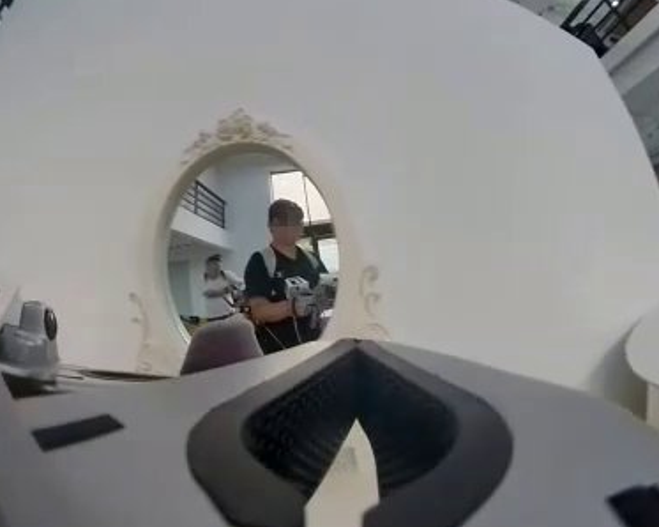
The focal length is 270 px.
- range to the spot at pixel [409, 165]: 632 millimetres
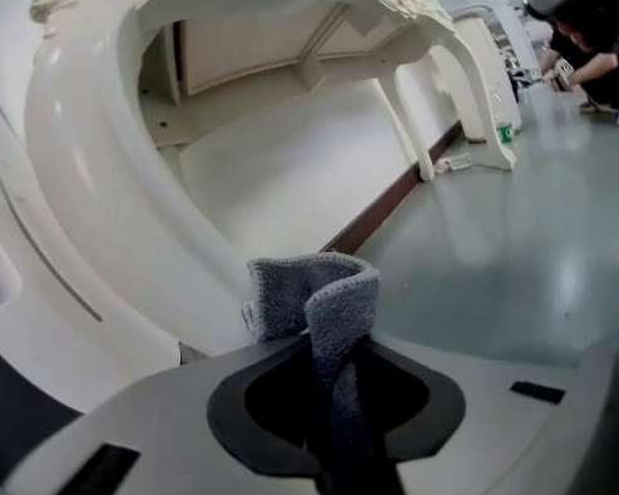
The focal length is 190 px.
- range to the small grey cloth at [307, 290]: 113 millimetres
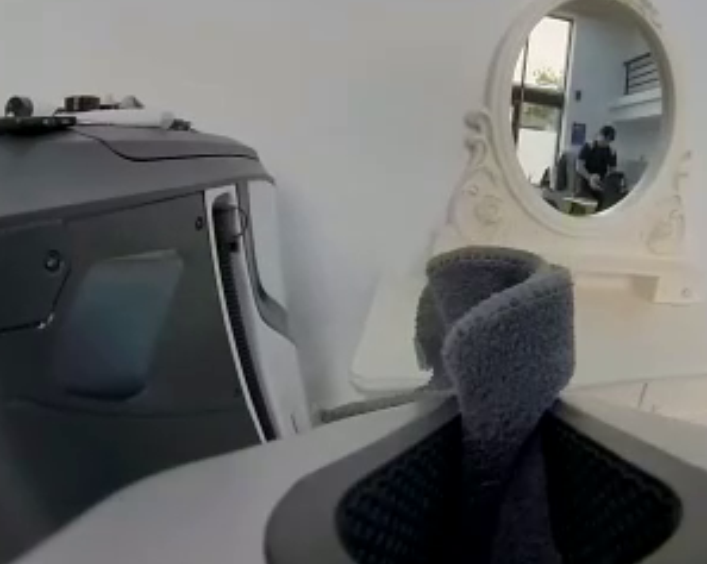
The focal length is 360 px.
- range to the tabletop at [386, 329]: 630 millimetres
